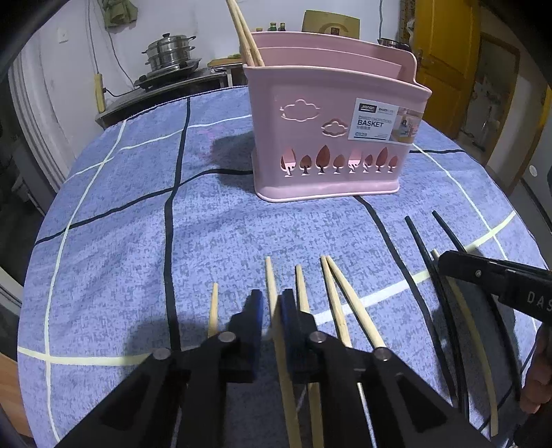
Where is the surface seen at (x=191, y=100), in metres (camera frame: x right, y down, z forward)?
(-0.172, -0.293, 0.346)

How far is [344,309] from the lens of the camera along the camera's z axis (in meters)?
0.12

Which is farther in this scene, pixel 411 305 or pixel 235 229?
pixel 235 229

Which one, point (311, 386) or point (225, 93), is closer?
point (311, 386)

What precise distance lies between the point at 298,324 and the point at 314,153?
0.12 meters

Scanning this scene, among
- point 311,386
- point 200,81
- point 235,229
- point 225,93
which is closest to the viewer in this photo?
point 311,386

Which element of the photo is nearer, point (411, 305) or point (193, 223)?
point (411, 305)

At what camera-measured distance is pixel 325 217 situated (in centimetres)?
16.1

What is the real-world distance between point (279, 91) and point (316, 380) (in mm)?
148

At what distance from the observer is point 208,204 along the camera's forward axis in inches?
6.69

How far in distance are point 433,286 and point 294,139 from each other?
0.491ft

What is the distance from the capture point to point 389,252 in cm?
14.3

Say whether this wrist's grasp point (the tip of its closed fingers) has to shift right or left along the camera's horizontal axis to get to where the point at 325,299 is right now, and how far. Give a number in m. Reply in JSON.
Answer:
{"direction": "right", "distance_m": 0.032}

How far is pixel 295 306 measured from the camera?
0.10 meters

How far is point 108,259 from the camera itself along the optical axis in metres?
0.14

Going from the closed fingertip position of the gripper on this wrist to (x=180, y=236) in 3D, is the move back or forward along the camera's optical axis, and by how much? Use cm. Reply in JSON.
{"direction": "forward", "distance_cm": 2.0}

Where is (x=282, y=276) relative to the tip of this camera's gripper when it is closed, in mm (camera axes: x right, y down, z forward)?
(6, -12, 5)

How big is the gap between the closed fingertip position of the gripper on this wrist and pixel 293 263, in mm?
26

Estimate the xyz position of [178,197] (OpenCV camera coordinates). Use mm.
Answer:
(-85, -39, 175)

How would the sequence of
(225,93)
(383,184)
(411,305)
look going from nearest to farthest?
(411,305) → (383,184) → (225,93)

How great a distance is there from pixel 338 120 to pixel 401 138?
0.202ft

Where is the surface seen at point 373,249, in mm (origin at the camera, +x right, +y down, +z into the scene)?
(73, 6, 145)

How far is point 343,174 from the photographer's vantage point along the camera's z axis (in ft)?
0.55

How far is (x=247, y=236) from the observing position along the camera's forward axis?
0.15m

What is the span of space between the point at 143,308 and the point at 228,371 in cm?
8.9

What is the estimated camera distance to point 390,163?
16.0 cm

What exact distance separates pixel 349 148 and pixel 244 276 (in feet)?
0.40
